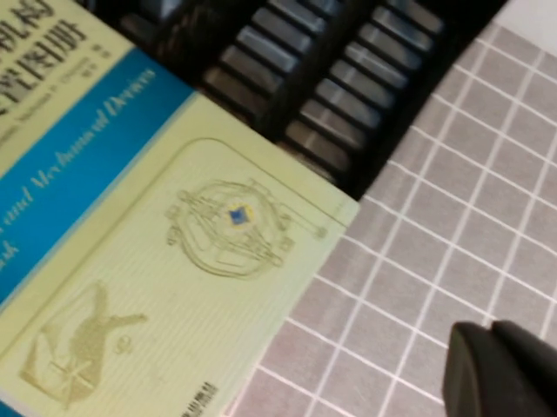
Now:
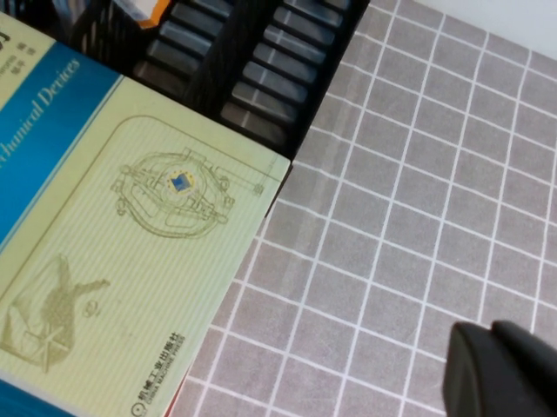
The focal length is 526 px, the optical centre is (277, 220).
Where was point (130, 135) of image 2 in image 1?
[193, 158]
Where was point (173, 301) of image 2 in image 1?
[212, 347]
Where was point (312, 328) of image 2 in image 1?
[347, 373]
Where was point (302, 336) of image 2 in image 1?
[335, 379]
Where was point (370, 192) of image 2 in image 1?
[430, 234]
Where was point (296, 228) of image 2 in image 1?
[346, 262]
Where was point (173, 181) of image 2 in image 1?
[231, 213]
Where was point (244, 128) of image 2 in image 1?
[307, 149]
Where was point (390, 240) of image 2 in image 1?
[444, 287]
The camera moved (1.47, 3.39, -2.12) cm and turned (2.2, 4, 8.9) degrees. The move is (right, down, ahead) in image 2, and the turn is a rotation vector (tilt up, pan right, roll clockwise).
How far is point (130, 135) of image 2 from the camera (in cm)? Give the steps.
Match in image 1: (193, 158)
Lens distortion: small
With the camera's turn undone = (193, 158) rotated by (-2.2, -4, -8.9) degrees = (148, 194)
Shift in y = 194 − 135 = 59 px
Pixels from centre = 194 − 220 = -26 px
Depth = (focal length × move down − pixels from centre × move ahead) ÷ shift = (526 × 3.39 − (-26) × (-2.12)) ÷ 59 = (1783.14 − 55.12) ÷ 59 = 1728.02 ÷ 59 = 29.3 cm
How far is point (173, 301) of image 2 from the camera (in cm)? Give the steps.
Match in image 1: (212, 347)
Lens distortion: small
With the camera's turn undone = (212, 347) rotated by (-2.2, -4, -8.9) degrees = (196, 382)
Shift in y = 382 − 301 = 81 px
Pixels from centre = 382 − 220 = 162 px
Depth = (focal length × move down − pixels from centre × move ahead) ÷ shift = (526 × 3.39 − 162 × (-2.12)) ÷ 81 = (1783.14 − (-343.44)) ÷ 81 = 2126.58 ÷ 81 = 26.3 cm
